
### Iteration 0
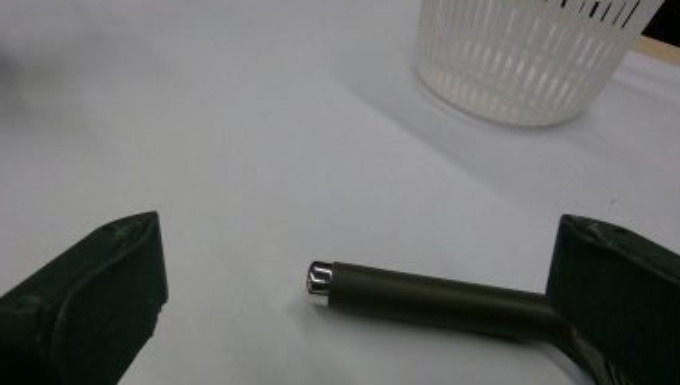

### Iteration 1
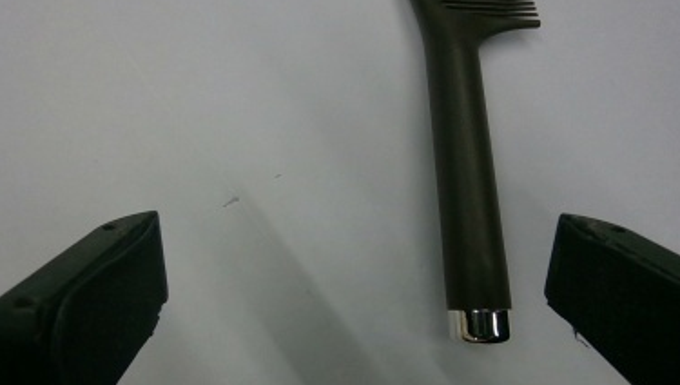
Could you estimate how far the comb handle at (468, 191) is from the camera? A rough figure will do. Approx. 13 cm.
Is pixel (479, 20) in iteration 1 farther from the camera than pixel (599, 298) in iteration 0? Yes.
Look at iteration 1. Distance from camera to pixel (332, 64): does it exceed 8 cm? Yes.
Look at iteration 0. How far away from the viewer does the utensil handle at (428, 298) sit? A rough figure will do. Approx. 15 cm.
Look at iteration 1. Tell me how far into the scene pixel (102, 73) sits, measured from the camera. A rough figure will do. Approx. 15 cm.
